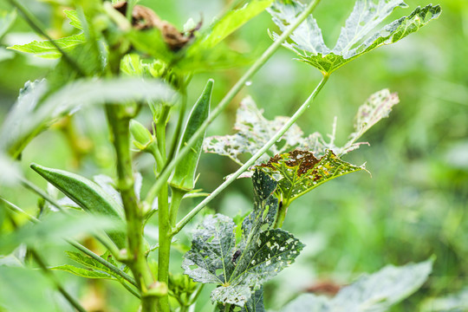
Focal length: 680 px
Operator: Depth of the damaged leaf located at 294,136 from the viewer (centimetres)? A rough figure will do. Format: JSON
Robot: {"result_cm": 83}
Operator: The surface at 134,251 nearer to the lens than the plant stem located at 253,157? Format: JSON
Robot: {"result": true}
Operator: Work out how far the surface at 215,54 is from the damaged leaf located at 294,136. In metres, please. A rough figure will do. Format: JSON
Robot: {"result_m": 0.33}
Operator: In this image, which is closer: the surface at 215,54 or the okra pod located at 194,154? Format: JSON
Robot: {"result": "surface at 215,54"}
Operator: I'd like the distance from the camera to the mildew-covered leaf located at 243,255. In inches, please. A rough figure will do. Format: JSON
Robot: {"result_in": 27}
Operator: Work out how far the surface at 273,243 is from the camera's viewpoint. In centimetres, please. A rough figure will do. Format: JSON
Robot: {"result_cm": 65}
